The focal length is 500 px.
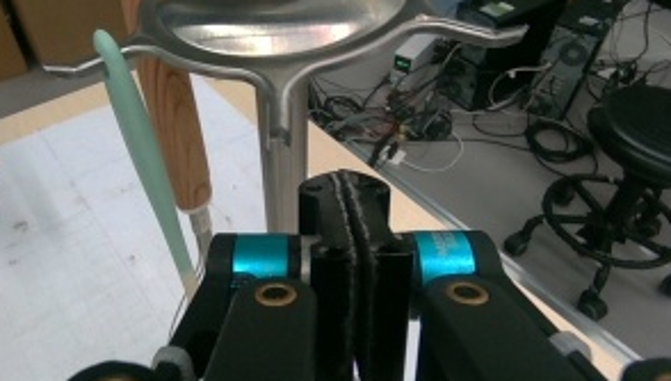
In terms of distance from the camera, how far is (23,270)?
1.715 feet

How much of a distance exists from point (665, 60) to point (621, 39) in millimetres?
188

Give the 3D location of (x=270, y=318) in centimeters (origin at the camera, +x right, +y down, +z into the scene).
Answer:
(-0.9, 1.7, 6.4)

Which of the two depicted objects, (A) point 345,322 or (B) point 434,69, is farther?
(B) point 434,69

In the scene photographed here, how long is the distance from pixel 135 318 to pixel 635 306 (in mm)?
1269

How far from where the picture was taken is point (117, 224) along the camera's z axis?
0.58m

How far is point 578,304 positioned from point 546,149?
59.5cm

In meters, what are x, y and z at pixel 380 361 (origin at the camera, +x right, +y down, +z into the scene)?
(0.007, 0.029, 0.084)

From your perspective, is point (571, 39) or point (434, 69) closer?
point (571, 39)

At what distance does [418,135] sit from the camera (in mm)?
1730

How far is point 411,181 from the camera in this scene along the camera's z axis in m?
1.59

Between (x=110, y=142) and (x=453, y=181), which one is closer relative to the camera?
(x=110, y=142)

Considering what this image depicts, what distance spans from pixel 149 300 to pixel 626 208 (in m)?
1.17

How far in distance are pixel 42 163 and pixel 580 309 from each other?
1228mm

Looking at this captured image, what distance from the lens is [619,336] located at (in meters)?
1.25

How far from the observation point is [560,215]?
1332mm

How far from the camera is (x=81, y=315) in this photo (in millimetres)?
488

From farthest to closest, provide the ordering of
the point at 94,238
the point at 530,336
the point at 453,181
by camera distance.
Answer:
the point at 453,181 → the point at 94,238 → the point at 530,336

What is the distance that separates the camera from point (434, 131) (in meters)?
1.75

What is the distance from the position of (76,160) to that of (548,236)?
4.119 ft

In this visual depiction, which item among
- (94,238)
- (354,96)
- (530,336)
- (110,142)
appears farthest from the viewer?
(354,96)

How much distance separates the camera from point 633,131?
1095 millimetres

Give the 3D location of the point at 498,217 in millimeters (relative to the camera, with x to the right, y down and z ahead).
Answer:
(472, 81, 1502)
